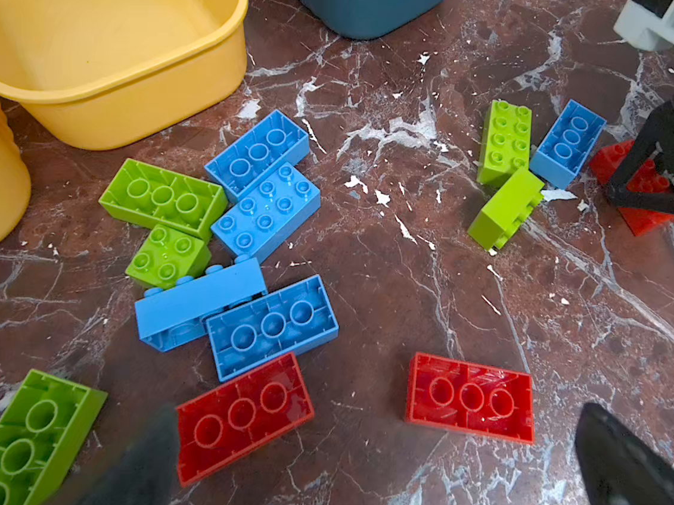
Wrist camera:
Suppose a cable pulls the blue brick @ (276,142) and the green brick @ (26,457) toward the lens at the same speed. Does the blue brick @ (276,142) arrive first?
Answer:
no
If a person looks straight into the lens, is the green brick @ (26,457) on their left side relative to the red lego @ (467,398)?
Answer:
no
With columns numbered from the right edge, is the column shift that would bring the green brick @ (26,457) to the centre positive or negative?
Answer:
negative
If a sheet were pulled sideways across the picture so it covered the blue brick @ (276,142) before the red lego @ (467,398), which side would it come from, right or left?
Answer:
left
